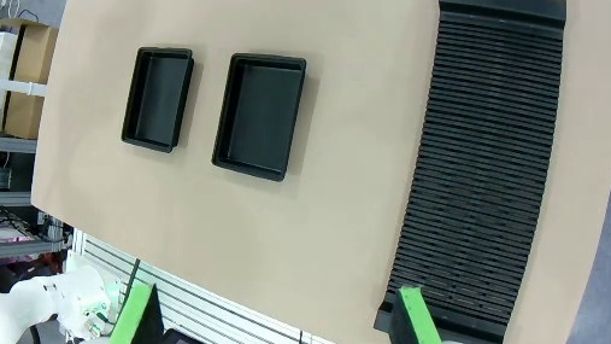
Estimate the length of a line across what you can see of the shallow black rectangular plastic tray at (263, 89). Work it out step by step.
Physical size ≈ 18.9 cm
Edge pixels: (248, 173), (269, 55)
Size in pixels = √((269 − 248)² + (173 − 55)²) = 120 px
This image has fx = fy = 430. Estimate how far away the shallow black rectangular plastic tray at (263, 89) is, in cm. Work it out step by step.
Distance from the camera = focal length × physical size / size in pixels = 430 × 18.9 / 120 = 67.7 cm
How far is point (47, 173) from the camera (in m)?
0.998
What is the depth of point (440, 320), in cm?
52.8
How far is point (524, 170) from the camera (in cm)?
48.5
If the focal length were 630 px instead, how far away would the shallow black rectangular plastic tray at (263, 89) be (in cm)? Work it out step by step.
Distance from the camera = focal length × physical size / size in pixels = 630 × 18.9 / 120 = 99.2 cm
